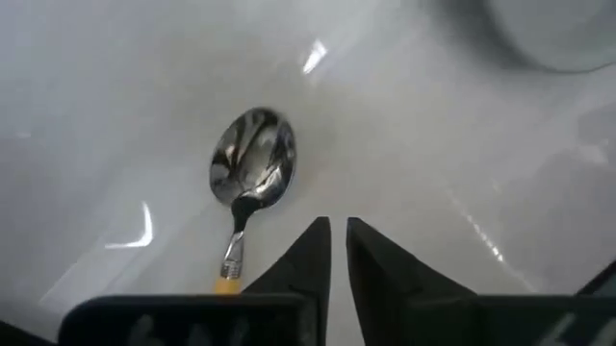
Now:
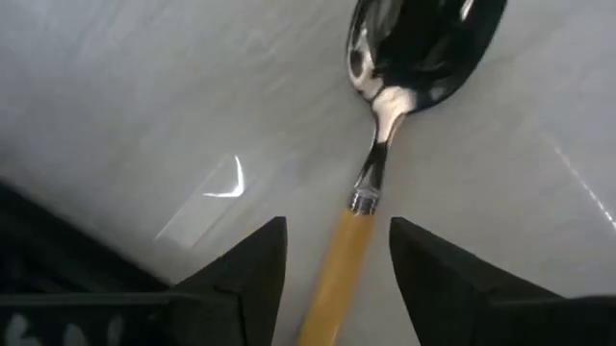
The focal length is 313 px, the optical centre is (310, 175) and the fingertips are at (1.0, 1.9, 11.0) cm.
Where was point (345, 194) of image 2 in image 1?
[220, 265]
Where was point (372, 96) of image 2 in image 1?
[228, 203]
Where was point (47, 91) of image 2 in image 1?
out of view
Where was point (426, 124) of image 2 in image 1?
[268, 218]
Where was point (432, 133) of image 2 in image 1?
[273, 223]
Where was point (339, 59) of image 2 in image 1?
[204, 180]
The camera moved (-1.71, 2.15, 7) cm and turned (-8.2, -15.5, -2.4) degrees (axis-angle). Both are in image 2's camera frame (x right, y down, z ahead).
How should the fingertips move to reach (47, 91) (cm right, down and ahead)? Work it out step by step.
Same point in image 1: out of view, so can't triangulate
Depth ~ 11.5 cm
Right of the camera = (x - centre x) * depth / focal length = (47 - 310) * 11.5 / 313 = -9.7 cm
Down from the camera = (y - centre y) * depth / focal length = (91 - 175) * 11.5 / 313 = -3.1 cm
Offset = (right, down, depth) - fingertips = (-9.7, -3.1, 11.5) - (1.0, 1.9, 11.0) = (-10.7, -5.0, 0.5) cm
Between the fingers? no
